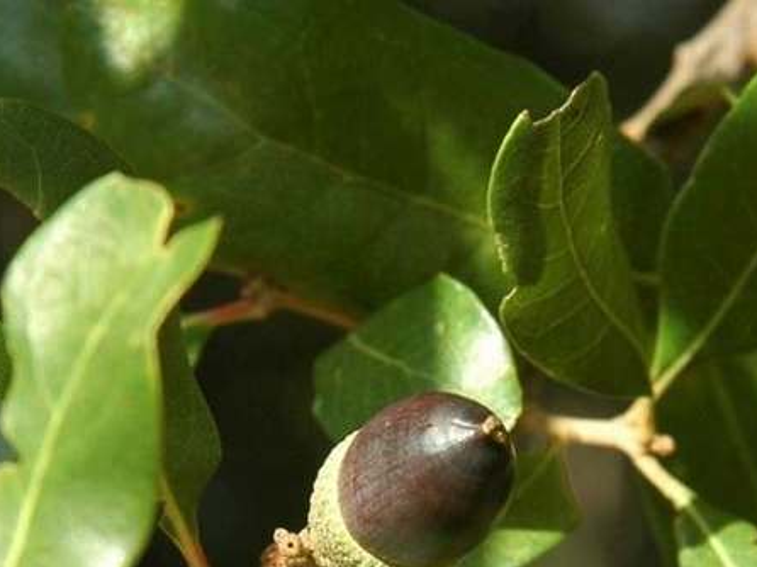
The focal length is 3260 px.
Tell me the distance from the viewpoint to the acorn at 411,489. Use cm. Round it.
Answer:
24cm
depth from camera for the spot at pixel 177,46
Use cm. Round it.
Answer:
28cm
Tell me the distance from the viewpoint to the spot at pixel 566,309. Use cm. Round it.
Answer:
27cm
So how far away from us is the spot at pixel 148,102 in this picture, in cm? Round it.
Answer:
28cm
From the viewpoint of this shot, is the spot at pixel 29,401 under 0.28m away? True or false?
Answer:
True
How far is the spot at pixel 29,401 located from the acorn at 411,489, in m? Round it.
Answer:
0.03m
